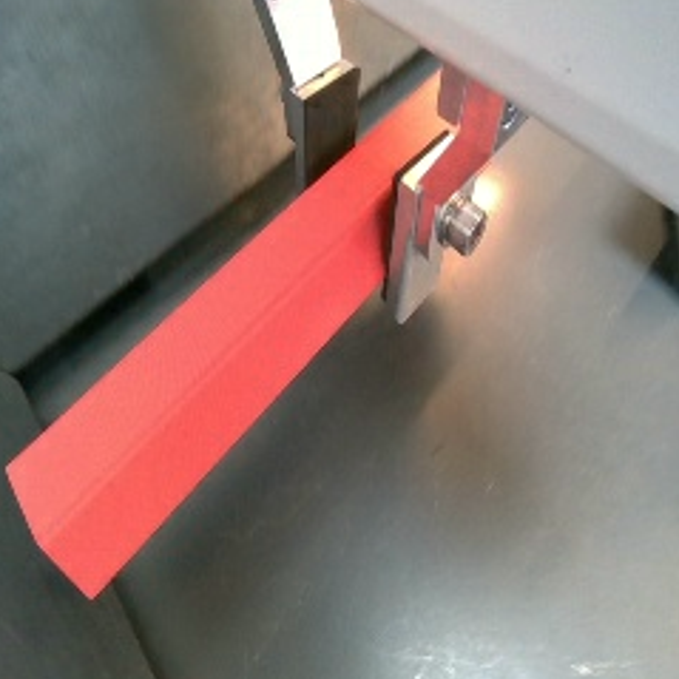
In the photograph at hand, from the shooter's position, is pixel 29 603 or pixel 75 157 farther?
pixel 75 157

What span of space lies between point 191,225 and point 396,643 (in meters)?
0.136

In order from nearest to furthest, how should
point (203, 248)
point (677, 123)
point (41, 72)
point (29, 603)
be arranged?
point (677, 123) < point (29, 603) < point (41, 72) < point (203, 248)

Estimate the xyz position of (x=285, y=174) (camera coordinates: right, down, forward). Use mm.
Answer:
(-25, -56, 202)

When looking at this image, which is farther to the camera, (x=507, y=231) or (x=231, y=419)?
(x=507, y=231)

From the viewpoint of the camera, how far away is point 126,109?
16.6 centimetres

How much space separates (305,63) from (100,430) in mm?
97

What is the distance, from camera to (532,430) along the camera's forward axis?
0.154 metres

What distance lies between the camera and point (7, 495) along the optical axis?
0.121 meters

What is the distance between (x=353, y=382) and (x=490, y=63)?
4.07 inches

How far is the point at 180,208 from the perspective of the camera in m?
0.176

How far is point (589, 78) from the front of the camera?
0.061 m

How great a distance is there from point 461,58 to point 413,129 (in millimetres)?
70

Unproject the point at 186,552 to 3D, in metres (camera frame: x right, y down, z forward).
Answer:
(-0.047, 0.049, 0.136)

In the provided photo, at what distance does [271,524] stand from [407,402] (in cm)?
5.6

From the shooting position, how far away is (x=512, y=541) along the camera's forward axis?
0.453ft

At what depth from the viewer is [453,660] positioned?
0.408 ft

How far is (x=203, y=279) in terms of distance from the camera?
0.180m

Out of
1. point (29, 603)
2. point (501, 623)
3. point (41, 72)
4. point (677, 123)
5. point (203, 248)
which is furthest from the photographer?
point (203, 248)

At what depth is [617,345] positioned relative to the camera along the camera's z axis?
0.169 meters

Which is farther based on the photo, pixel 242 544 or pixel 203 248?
pixel 203 248

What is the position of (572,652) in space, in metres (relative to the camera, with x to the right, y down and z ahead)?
(0.066, 0.066, 0.125)

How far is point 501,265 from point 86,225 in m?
0.162
